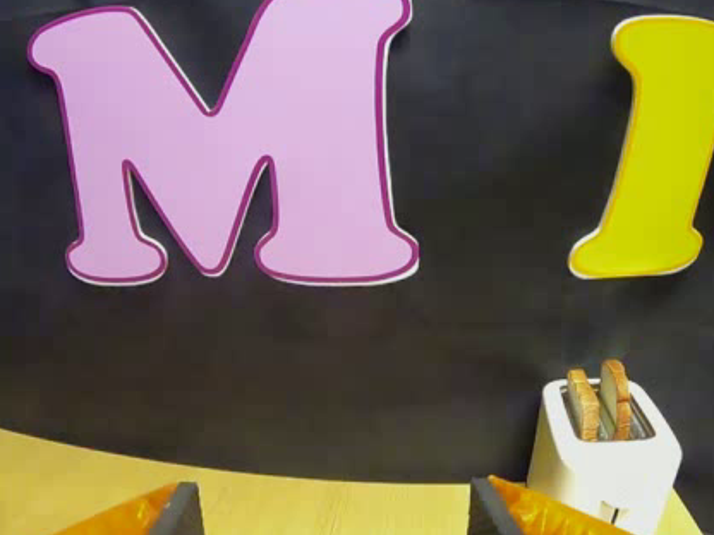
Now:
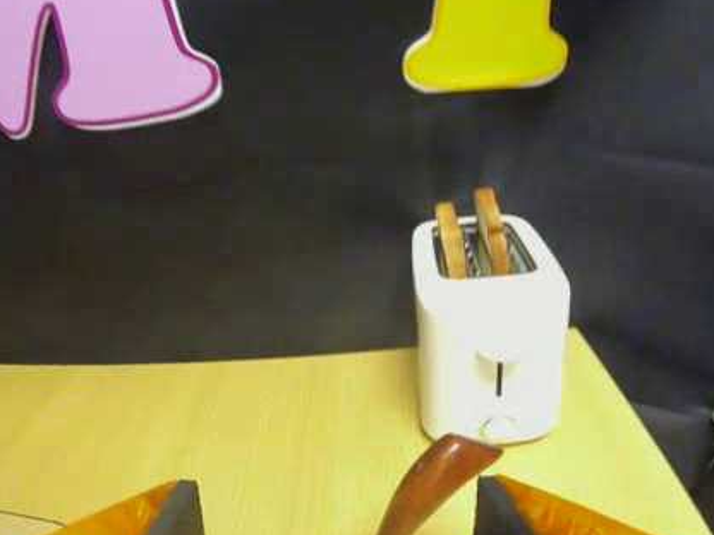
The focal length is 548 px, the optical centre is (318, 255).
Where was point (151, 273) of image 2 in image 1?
[307, 401]
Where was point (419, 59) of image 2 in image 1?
[584, 251]
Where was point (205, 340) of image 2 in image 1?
[338, 460]
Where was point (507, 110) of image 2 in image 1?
[639, 291]
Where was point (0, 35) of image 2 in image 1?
[211, 174]
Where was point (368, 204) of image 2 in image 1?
[507, 362]
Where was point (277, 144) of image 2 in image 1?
[450, 308]
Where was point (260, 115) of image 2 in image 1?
[432, 280]
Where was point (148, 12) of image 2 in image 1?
[364, 186]
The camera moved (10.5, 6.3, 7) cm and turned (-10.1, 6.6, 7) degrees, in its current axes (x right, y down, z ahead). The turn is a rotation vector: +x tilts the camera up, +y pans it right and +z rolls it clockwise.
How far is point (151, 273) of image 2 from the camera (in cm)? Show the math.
Match in image 1: (307, 401)
Lens distortion: too large to triangulate
Estimated depth ≈ 54.5 cm
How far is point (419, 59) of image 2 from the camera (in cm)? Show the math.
Match in image 1: (584, 251)
Lens distortion: too large to triangulate
Estimated depth ≈ 42.7 cm
